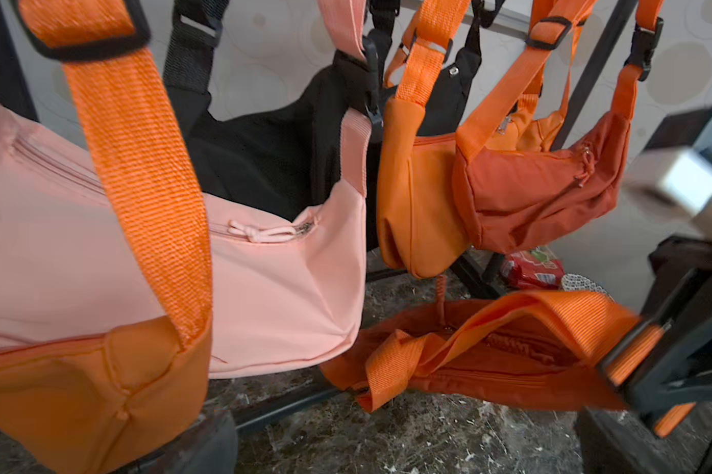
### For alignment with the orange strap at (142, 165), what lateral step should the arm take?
8.0 cm left

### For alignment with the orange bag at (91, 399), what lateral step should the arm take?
11.3 cm left

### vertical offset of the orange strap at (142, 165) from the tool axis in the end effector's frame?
5.9 cm up

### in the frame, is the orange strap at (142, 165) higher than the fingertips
yes

